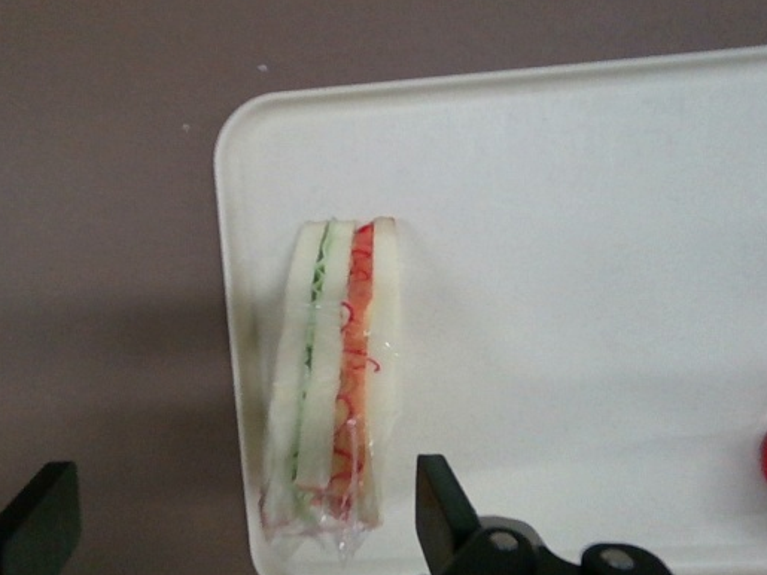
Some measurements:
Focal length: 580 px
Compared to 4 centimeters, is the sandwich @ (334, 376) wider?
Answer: Yes.
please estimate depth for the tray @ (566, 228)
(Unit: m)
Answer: 0.291
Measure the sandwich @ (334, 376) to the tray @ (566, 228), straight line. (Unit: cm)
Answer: 14.4
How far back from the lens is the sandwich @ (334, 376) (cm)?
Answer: 23.8
